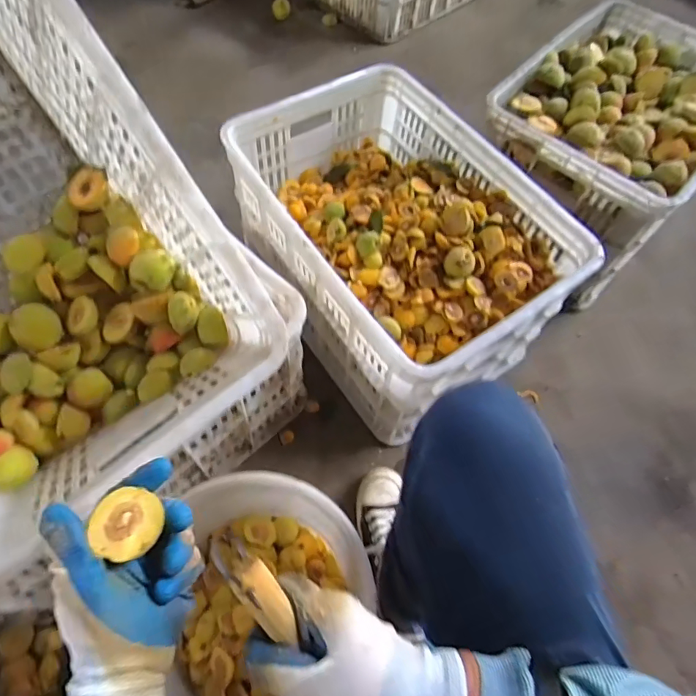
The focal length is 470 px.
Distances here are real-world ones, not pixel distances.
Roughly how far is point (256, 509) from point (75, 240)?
0.441 meters

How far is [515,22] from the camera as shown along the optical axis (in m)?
1.453

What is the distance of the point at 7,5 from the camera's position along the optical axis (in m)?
0.467

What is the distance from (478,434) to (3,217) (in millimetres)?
628

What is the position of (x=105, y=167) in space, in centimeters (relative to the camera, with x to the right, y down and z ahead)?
(-29.1, -21.7, 57.0)

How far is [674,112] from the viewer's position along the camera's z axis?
849mm

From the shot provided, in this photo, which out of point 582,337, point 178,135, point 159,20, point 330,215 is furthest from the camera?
point 159,20

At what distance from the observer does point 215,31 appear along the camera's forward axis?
1.323 m

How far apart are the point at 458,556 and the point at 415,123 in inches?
28.93

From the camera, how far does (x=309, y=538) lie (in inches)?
25.54

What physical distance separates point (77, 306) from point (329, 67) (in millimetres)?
1047

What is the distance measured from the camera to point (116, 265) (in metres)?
0.593

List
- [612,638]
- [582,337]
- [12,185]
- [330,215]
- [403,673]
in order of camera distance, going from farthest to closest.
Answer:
[582,337], [330,215], [12,185], [612,638], [403,673]

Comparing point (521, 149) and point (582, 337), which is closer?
point (521, 149)

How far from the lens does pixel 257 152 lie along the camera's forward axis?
79.1 cm

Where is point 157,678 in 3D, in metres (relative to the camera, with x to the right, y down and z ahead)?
(-0.125, 0.215, 0.309)

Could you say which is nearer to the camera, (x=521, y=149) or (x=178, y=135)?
(x=521, y=149)

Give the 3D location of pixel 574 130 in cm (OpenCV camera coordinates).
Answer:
(38.7, -37.2, 81.1)

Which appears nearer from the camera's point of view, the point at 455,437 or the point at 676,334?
the point at 455,437

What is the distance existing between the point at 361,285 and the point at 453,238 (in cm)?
15.6

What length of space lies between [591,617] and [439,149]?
0.717m

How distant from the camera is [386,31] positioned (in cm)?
132.2

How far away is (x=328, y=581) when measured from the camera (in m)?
0.628
